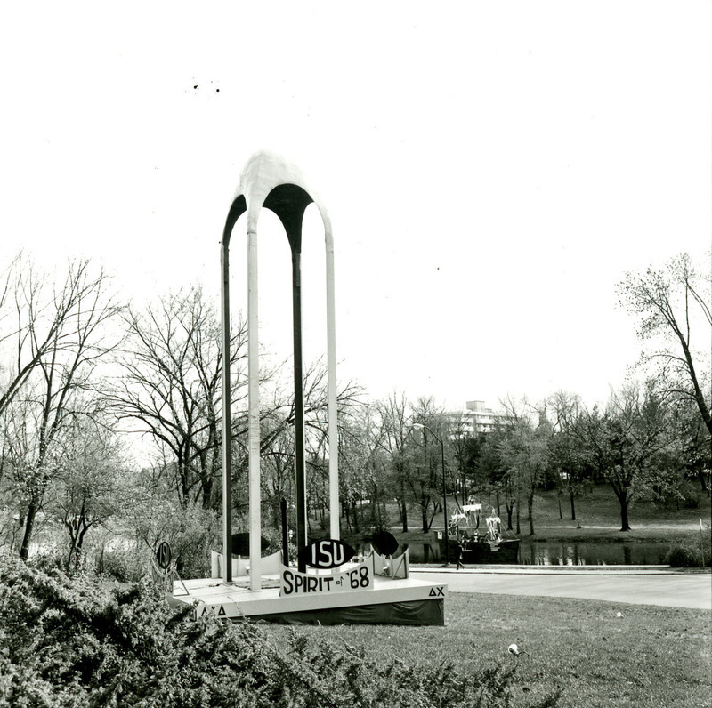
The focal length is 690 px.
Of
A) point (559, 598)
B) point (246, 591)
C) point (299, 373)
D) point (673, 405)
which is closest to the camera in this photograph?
point (246, 591)

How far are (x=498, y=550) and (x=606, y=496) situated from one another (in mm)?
27354

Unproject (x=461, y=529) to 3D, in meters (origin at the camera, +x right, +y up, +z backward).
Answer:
(5.45, -9.08, -35.59)

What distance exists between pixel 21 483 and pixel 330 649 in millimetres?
16584

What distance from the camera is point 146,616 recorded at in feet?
15.2

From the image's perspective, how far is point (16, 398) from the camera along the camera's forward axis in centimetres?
2192

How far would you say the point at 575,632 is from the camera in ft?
30.1

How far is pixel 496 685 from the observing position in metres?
4.30

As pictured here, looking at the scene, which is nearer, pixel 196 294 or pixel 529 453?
pixel 196 294

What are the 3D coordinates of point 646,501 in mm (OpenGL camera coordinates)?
(22974, -11645, -54469)

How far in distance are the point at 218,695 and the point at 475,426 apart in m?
60.1

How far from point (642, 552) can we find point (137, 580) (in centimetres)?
3296

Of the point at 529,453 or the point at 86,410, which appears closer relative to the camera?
the point at 86,410

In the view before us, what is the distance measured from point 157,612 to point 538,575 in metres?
18.9

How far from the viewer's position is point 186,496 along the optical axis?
79.5ft

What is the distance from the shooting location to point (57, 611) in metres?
4.61

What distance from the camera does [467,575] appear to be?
22.9m

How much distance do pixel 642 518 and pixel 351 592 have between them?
48053 millimetres

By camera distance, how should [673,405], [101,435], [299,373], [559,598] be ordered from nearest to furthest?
1. [299,373]
2. [559,598]
3. [101,435]
4. [673,405]

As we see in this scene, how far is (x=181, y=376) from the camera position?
25984mm

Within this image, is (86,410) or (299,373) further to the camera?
(86,410)

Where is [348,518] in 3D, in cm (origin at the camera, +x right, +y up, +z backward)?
(-52, -1124, -4691)

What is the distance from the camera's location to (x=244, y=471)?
24.2 m
